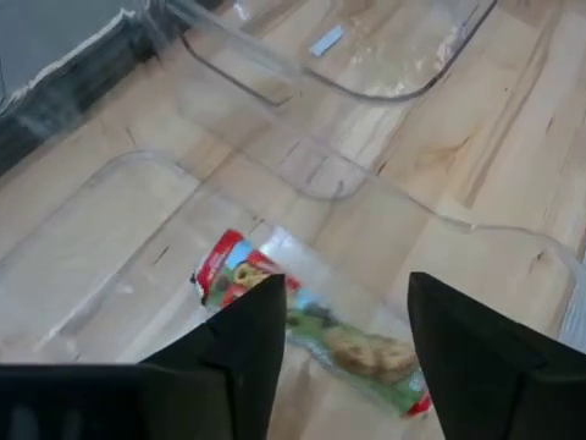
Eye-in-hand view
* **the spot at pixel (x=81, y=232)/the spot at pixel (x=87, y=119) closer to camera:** the spot at pixel (x=81, y=232)
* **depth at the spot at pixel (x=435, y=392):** 86 mm
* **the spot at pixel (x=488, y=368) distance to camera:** 63 mm
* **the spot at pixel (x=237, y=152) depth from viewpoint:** 266 mm
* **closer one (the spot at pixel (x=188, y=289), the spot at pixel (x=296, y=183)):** the spot at pixel (x=188, y=289)
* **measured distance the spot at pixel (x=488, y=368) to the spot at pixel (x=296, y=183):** 205 mm
